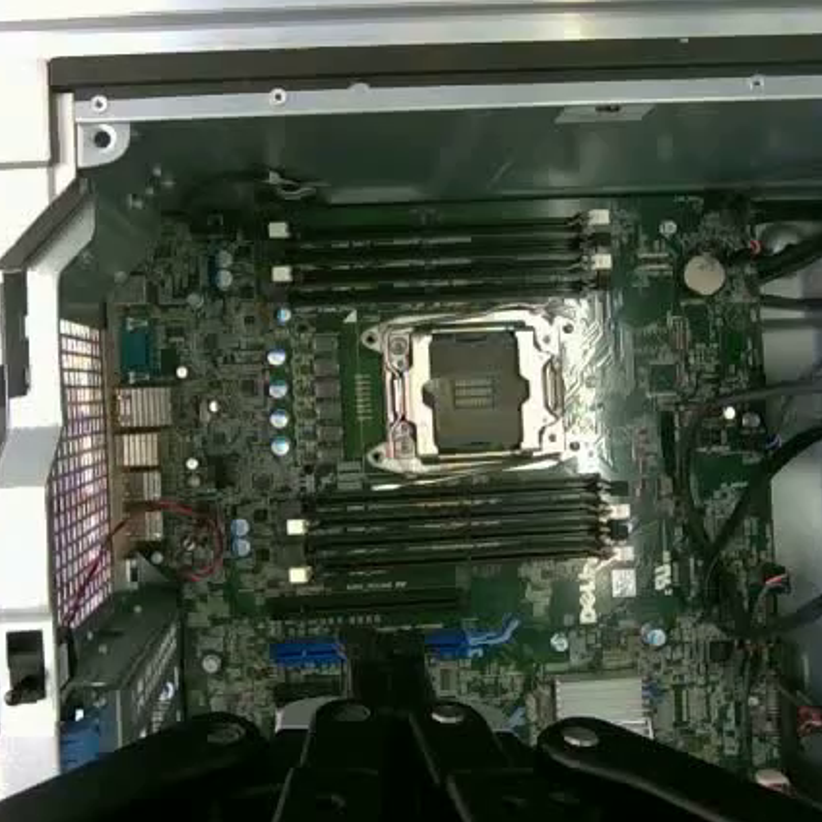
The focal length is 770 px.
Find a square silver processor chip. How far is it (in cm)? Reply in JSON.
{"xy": [474, 382], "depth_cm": 36.0}
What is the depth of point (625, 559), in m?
0.360
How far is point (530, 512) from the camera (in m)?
0.361
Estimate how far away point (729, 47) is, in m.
0.218
